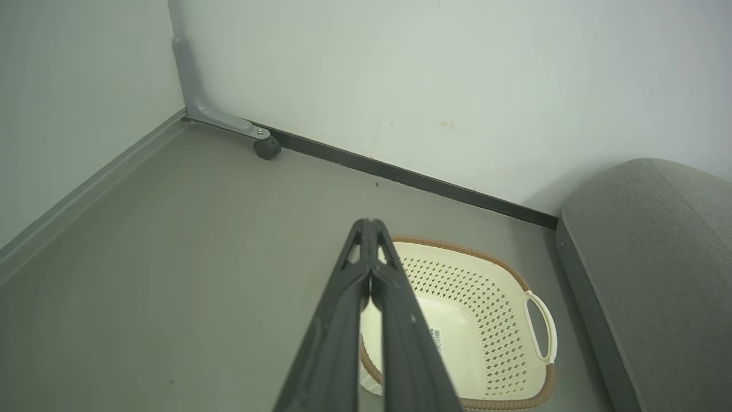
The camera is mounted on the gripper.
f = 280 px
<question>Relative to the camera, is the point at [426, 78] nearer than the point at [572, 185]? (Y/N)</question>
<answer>Y</answer>
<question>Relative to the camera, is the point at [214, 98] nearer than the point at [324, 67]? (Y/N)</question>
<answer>N</answer>
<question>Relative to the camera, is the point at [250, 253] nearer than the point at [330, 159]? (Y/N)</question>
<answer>Y</answer>
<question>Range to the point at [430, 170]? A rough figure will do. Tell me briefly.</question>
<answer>In camera coordinates, the point at [430, 170] has a depth of 76 centimeters.</answer>
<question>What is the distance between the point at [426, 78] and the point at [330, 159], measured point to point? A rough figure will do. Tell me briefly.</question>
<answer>Measured in 3D, the distance from the point at [426, 78] to the point at [330, 159] is 33 centimeters.</answer>
